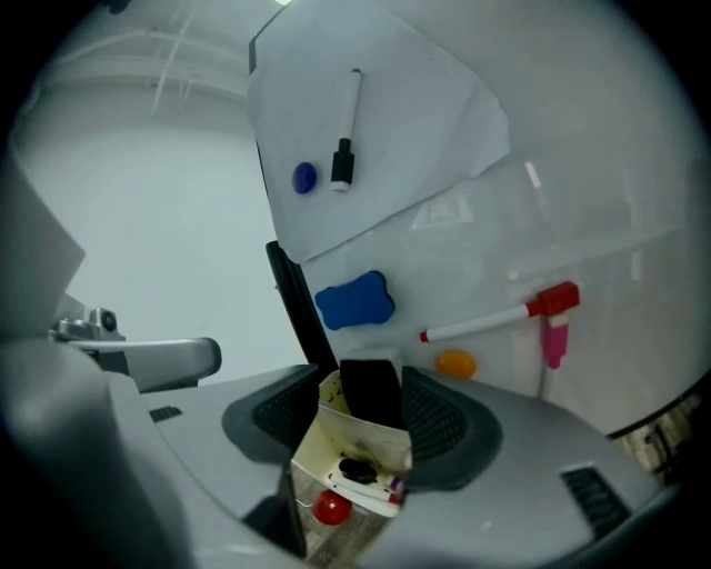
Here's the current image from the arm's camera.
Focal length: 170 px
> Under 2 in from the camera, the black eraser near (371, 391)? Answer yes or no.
no
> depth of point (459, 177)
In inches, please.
Somewhere near 3.2 in.
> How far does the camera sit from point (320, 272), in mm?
That's 160 mm.
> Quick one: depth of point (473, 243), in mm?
Roughly 88 mm from the viewpoint.
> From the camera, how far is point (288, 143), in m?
Roughly 0.138 m.
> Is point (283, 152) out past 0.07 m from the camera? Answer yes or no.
yes
